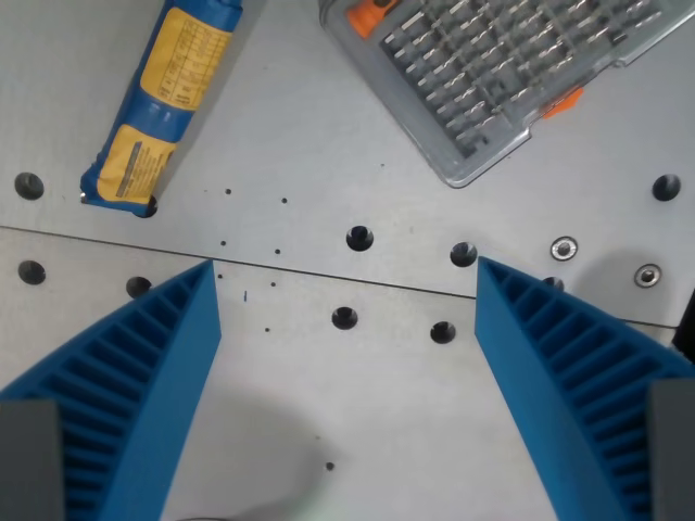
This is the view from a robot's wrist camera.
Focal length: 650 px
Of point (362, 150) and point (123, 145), point (362, 150) is lower.
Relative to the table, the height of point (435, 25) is 0.6 in.
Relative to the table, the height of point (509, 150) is 0.6 in.
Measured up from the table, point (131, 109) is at 1.1 in.
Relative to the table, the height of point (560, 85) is 0.7 in.
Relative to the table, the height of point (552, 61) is 0.6 in.
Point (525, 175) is 0.0 in above the table.
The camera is 15.8 in above the table.
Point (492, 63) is 0.6 in above the table.
